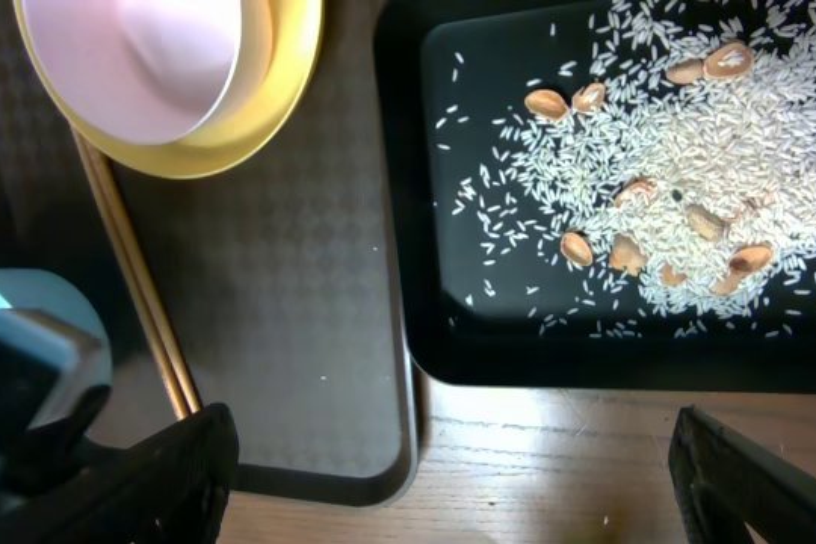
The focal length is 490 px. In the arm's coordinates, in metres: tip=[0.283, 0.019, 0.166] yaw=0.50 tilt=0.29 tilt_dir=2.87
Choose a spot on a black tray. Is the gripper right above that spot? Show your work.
Black tray: pixel (476, 346)
Where the gripper would land: (517, 261)
Error right in the picture ≈ -0.021 m
Error up in the picture ≈ -0.049 m
Picture right, in the arm's axes = (cos(yaw), sin(yaw)) = (cos(0.50), sin(0.50)) = (0.878, 0.479)
Picture up, in the arm's axes = (-sin(yaw), cos(yaw)) = (-0.479, 0.878)
Move = error right × picture right + error up × picture up = -0.021 × (0.878, 0.479) + (-0.049) × (-0.479, 0.878) = (0.005, -0.053) m
Goal = tip + move = (0.283, 0.019) + (0.005, -0.053) = (0.288, -0.034) m
Length of the move = √(0.005² + (-0.053)²) = 0.053 m
Lined up (within 0.02 m)? 0.053 ≥ 0.02, so no
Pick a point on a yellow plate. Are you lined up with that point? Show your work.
Yellow plate: pixel (221, 144)
Where the gripper would land: (517, 261)
Error right in the picture ≈ -0.165 m
Error up in the picture ≈ 0.061 m
Picture right, in the arm's axes = (cos(yaw), sin(yaw)) = (cos(0.50), sin(0.50)) = (0.878, 0.479)
Picture up, in the arm's axes = (-sin(yaw), cos(yaw)) = (-0.479, 0.878)
Move = error right × picture right + error up × picture up = -0.165 × (0.878, 0.479) + 0.061 × (-0.479, 0.878) = (-0.174, -0.025) m
Goal = tip + move = (0.283, 0.019) + (-0.174, -0.025) = (0.109, -0.006) m
Length of the move = √((-0.174)² + (-0.025)²) = 0.176 m
Lined up (within 0.02 m)? 0.176 ≥ 0.02, so no
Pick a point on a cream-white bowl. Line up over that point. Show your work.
Cream-white bowl: pixel (154, 65)
Where the gripper would land: (517, 261)
Error right in the picture ≈ -0.206 m
Error up in the picture ≈ 0.105 m
Picture right, in the arm's axes = (cos(yaw), sin(yaw)) = (cos(0.50), sin(0.50)) = (0.878, 0.479)
Picture up, in the arm's axes = (-sin(yaw), cos(yaw)) = (-0.479, 0.878)
Move = error right × picture right + error up × picture up = -0.206 × (0.878, 0.479) + 0.105 × (-0.479, 0.878) = (-0.231, -0.006) m
Goal = tip + move = (0.283, 0.019) + (-0.231, -0.006) = (0.052, 0.013) m
Length of the move = √((-0.231)² + (-0.006)²) = 0.231 m
Lined up to begin with (within 0.02 m)? 0.231 ≥ 0.02, so no
